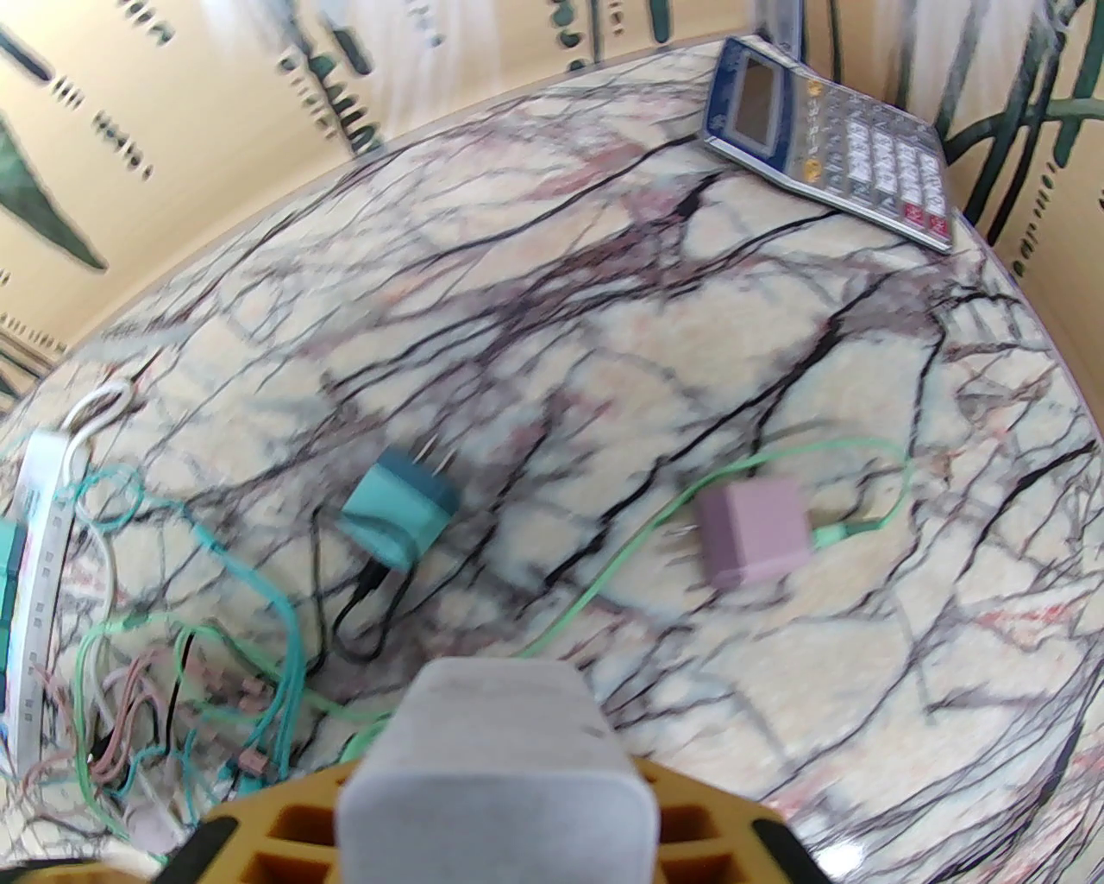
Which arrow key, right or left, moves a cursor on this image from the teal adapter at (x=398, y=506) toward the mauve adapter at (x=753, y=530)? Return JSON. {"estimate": "right"}
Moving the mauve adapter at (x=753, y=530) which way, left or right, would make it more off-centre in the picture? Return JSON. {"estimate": "right"}
